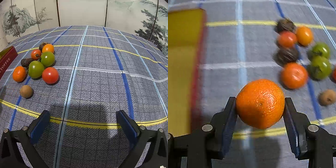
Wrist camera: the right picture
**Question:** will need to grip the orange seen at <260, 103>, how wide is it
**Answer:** 0.039 meters

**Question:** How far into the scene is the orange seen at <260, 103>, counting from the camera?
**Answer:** 0.099 meters

